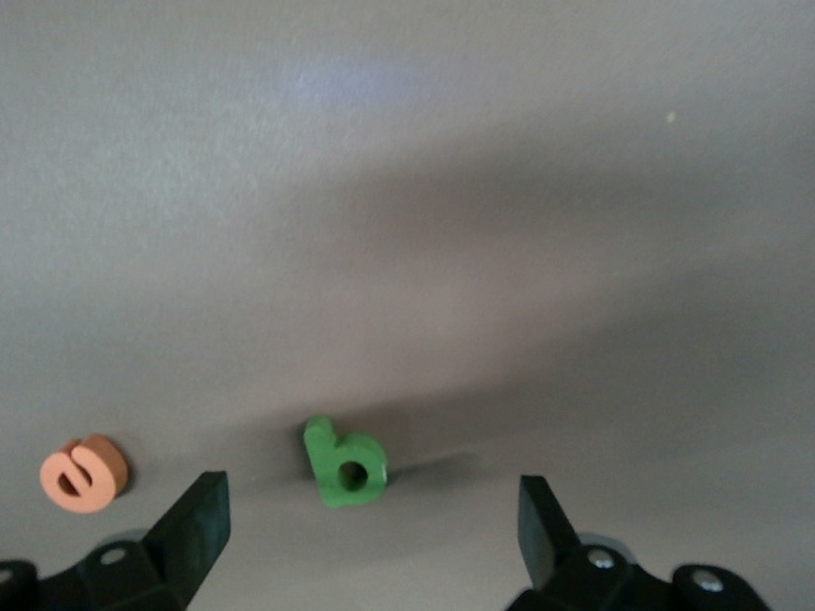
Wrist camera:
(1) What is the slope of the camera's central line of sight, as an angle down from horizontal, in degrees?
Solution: roughly 74°
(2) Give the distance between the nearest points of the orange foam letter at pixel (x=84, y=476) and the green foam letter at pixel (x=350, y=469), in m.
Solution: roughly 0.067 meters
